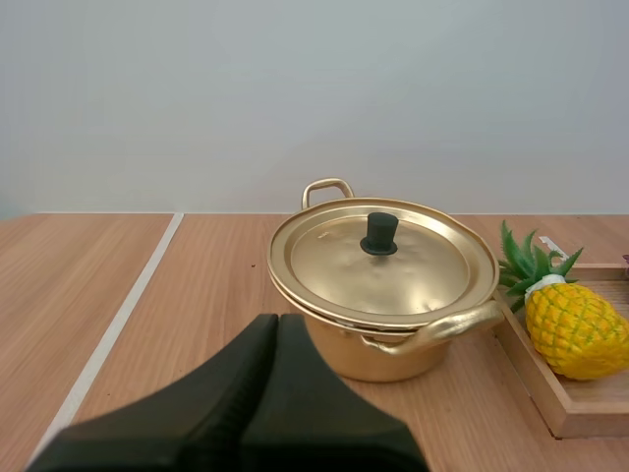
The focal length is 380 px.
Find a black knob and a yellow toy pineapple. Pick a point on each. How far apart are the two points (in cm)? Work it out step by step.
Black knob: pixel (378, 243), depth ≈ 27.8 cm
Yellow toy pineapple: pixel (577, 331), depth ≈ 24.2 cm
Difference in the image plane ≈ 13.4 cm
Depth difference = 27.8 − 24.2 = 3.6 cm
Total distance = √(difference in the image plane² + depth difference²) = √(13.4² + 3.6²) = 13.9 cm
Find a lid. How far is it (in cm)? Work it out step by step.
Location: (370, 263)
Edge pixels: (276, 231), (488, 298)
Span in pixels = √((488 − 276)² + (298 − 231)²) = 222 px
Physical span ≈ 16.2 cm
Depth = focal length × physical span / span in pixels = 380 × 16.2 / 222 = 27.7 cm
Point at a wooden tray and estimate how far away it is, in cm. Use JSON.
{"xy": [591, 408], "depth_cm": 23.2}
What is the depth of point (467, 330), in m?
0.20
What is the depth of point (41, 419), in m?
0.24
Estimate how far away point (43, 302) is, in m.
0.34
